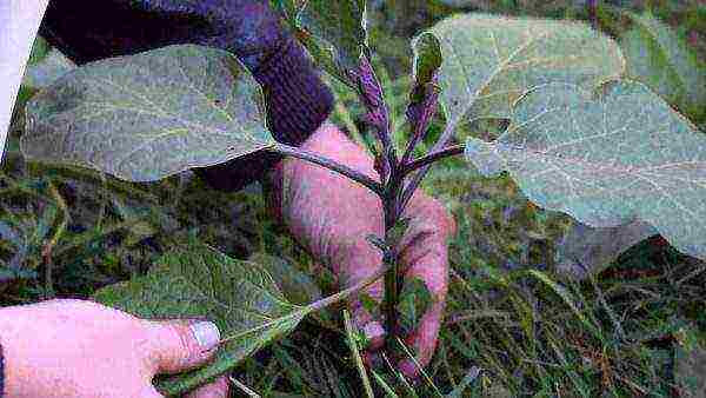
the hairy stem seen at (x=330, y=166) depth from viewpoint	87.9 centimetres
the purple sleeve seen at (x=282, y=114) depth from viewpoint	104.8 centimetres
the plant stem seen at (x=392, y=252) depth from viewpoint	90.3 centimetres
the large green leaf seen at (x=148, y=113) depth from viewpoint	87.9 centimetres
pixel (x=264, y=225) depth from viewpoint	114.7 centimetres
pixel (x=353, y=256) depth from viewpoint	101.0 centimetres
